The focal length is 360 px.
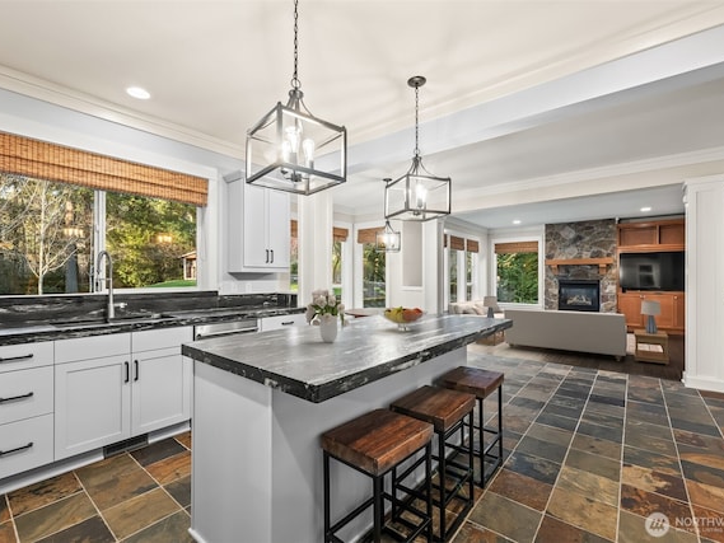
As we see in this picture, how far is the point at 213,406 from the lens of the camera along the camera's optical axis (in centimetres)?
155

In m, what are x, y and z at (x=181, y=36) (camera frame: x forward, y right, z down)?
(2.14, -1.09, -1.42)

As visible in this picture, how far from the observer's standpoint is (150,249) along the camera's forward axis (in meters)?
3.38

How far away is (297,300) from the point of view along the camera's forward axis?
171 inches

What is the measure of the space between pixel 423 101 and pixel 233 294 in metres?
2.63

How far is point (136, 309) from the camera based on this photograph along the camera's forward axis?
10.1 ft

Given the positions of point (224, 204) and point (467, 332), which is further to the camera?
point (224, 204)

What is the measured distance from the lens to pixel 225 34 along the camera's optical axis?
2.13 meters

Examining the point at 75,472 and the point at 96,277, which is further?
the point at 96,277

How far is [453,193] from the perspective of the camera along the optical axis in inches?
233

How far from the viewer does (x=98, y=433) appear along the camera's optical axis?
2.31m

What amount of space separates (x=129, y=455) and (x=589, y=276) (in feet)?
30.6

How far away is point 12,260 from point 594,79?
168 inches

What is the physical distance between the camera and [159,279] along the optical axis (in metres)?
3.41

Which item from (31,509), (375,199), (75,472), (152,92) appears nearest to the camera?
(31,509)

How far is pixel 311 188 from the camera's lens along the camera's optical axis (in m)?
2.07

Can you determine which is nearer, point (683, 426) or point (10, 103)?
point (10, 103)

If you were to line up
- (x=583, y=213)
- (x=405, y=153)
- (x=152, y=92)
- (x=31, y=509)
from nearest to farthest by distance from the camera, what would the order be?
(x=31, y=509) → (x=152, y=92) → (x=405, y=153) → (x=583, y=213)

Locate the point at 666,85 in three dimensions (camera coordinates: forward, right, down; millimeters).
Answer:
(2169, 1807, -1105)

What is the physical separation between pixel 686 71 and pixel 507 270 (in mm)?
8377

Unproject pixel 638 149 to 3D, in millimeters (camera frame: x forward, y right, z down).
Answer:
(3976, 3012, -1333)

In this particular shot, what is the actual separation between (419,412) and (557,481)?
1173 mm

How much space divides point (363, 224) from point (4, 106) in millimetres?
5530
